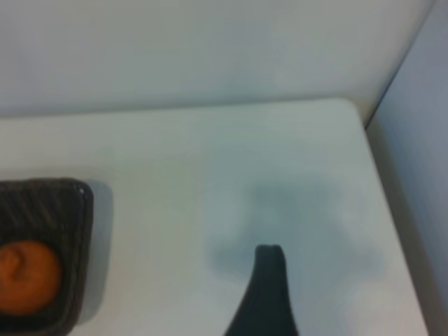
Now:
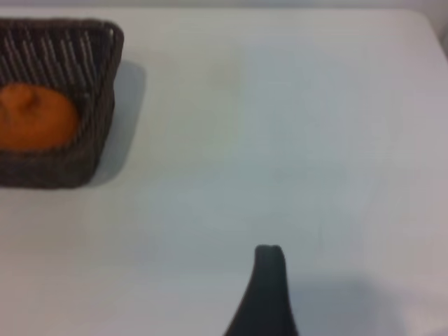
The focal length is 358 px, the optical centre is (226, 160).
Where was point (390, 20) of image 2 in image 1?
[335, 107]
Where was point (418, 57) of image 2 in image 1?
[358, 152]
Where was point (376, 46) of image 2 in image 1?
[323, 140]
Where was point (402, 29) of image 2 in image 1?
[345, 118]
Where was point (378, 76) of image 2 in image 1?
[325, 177]
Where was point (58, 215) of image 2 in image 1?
out of view
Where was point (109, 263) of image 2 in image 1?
out of view
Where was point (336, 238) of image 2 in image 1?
out of view
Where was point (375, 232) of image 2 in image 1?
out of view
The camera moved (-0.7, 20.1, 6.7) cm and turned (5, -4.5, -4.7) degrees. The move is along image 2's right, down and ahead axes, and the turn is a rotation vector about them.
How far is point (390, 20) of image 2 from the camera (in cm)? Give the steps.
In image 1: (335, 107)
Lens distortion: small
With the camera's turn undone = (335, 107) rotated by (-5, 4.5, 4.7) degrees = (368, 148)
Shift in y = 148 - 20 = 128 px
Pixels from centre = 148 - 160 = -12 px
Depth = (focal length * move down - pixels from centre * move ahead) / shift = (358 * 20.1 - (-12) * 6.7) / 128 = (7195.8 - (-80.4)) / 128 = 7276.2 / 128 = 56.8 cm
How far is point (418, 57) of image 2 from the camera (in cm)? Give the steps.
In image 1: (358, 152)
Lens distortion: small
With the camera's turn undone = (358, 152) rotated by (-5, 4.5, 4.7) degrees = (390, 196)
Shift in y = 196 - 57 = 139 px
Pixels from centre = 196 - 160 = 36 px
Depth = (focal length * move down - pixels from centre * move ahead) / shift = (358 * 20.1 - 36 * 6.7) / 139 = (7195.8 - 241.2) / 139 = 6954.6 / 139 = 50.0 cm
